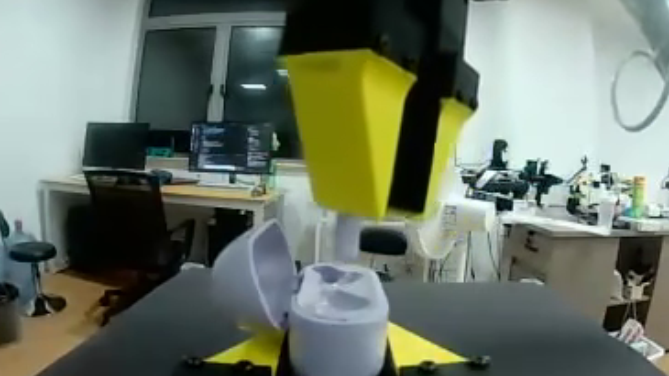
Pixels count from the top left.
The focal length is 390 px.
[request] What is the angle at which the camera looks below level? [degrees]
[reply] 5
